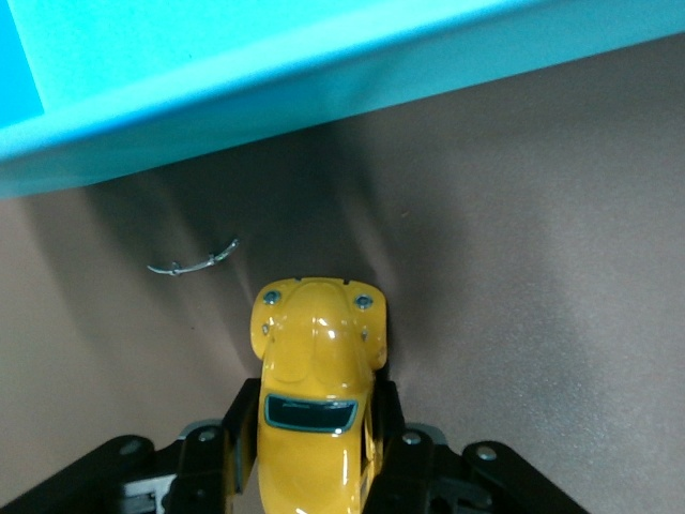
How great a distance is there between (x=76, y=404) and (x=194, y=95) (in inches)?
7.61

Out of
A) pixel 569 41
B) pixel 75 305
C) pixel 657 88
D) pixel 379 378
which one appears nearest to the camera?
pixel 569 41

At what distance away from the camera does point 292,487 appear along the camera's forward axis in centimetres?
13.1

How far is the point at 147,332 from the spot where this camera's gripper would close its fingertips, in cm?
8.5

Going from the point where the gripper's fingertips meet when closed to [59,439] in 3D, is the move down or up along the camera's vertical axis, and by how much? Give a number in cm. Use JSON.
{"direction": "down", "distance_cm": 2.8}

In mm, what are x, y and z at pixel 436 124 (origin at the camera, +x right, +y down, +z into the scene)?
(30, -46, 138)

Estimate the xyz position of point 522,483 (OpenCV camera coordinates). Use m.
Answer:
(0.042, 0.052, 0.097)

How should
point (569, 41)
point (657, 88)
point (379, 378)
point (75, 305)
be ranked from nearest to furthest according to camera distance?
1. point (569, 41)
2. point (657, 88)
3. point (379, 378)
4. point (75, 305)

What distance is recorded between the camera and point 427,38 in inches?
2.62

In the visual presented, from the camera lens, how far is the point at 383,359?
14.8 cm

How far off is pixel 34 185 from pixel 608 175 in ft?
0.610

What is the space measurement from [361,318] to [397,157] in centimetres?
5.7

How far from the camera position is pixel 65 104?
159mm

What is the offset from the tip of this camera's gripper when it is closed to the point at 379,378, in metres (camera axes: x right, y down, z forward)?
(0.024, -0.016, 0.001)

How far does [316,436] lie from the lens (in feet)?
0.427

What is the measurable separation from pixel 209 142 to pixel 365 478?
12.1 cm

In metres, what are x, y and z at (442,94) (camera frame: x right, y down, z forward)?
(0.032, -0.055, 0.136)

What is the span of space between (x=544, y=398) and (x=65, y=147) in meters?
0.165

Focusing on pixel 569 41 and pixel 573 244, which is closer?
pixel 569 41

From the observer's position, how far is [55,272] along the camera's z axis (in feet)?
0.603

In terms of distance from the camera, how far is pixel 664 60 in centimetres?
12.2

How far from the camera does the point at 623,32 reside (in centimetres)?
10.3

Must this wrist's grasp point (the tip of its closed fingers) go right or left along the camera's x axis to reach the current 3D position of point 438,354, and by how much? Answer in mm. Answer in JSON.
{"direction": "right", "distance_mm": 46}

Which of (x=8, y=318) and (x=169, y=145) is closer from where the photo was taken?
(x=169, y=145)

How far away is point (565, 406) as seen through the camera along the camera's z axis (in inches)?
6.01

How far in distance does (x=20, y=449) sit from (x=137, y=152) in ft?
0.651

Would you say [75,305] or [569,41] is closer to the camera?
[569,41]
